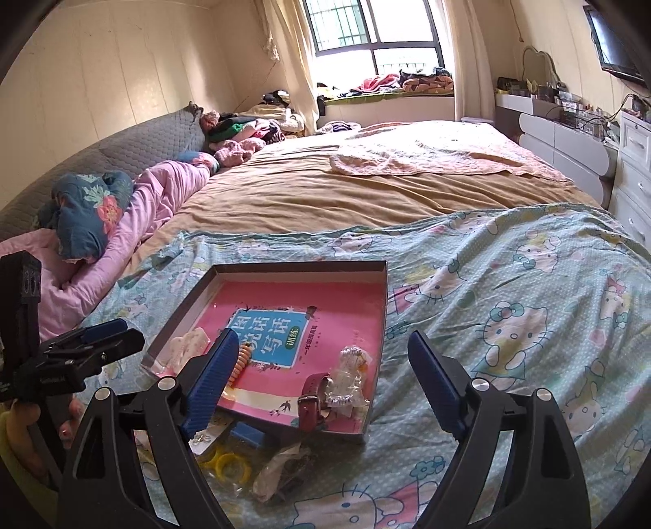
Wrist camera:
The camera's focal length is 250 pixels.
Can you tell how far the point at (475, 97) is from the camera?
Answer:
Roughly 1728 mm
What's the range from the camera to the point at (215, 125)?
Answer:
Roughly 1813 mm
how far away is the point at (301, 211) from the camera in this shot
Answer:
Roughly 611 mm
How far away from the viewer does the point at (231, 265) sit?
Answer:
Roughly 410 mm
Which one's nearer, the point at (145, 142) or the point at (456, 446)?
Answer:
The point at (456, 446)
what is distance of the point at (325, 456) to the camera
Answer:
Roughly 182 mm
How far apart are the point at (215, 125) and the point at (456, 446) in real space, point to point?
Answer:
Roughly 2433 mm
